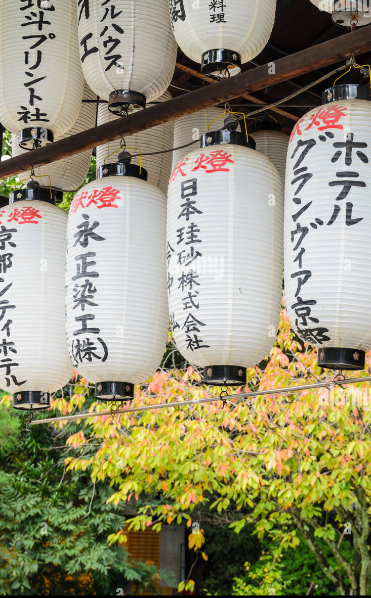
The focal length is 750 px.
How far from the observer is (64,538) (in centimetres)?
798

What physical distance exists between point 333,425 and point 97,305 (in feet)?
13.3

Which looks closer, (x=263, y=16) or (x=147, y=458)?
(x=263, y=16)

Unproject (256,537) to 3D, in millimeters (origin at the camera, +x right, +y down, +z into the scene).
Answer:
(937, 3156, 9926)

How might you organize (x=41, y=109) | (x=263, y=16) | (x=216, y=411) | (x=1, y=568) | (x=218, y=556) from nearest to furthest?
(x=263, y=16), (x=41, y=109), (x=216, y=411), (x=1, y=568), (x=218, y=556)

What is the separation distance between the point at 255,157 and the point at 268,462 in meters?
3.55

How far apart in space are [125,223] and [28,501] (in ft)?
20.1

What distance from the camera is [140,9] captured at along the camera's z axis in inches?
95.8

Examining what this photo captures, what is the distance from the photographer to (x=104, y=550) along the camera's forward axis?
7867mm

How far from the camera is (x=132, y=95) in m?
2.46

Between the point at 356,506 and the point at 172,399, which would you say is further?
the point at 356,506

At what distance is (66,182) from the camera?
336cm

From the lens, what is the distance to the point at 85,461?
644 centimetres

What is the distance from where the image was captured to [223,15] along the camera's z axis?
214 cm

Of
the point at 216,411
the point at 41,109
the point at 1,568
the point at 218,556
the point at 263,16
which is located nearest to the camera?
the point at 263,16

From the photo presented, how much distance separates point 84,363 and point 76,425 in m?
5.67

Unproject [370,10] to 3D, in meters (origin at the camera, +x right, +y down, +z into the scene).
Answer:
(0.49, -0.77, 1.97)

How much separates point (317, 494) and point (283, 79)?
4.37 meters

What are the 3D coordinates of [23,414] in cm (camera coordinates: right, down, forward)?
(-175, 125, 812)

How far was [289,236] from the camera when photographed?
206 centimetres

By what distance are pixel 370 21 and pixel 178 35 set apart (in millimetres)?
558

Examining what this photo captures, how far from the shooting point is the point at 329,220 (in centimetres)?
195

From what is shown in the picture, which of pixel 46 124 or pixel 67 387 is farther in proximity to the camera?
pixel 67 387
